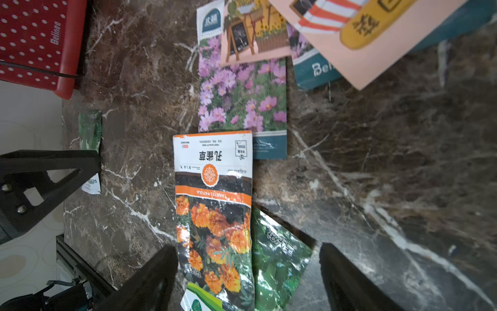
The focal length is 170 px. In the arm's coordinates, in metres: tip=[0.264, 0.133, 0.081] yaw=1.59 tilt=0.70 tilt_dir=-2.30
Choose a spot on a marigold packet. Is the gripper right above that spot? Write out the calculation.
Marigold packet: at (213, 158)
Where the gripper would land: (292, 213)
Offset right in the picture ≈ -0.084 m
Offset up in the picture ≈ 0.046 m
Picture right, in the arm's axes = (cos(yaw), sin(yaw)) = (cos(1.59), sin(1.59)) = (-0.019, 1.000)
Picture up, in the arm's axes = (-sin(yaw), cos(yaw)) = (-1.000, -0.019)
Move = offset right × picture right + offset up × picture up = -0.084 × (-0.019, 1.000) + 0.046 × (-1.000, -0.019) = (-0.044, -0.085) m
New position = tip + move = (0.264, 0.133) + (-0.044, -0.085) = (0.220, 0.048) m
Length of the move = √((-0.044)² + (-0.085)²) = 0.096 m
Lined up (within 0.02 m)? 0.096 ≥ 0.02, so no
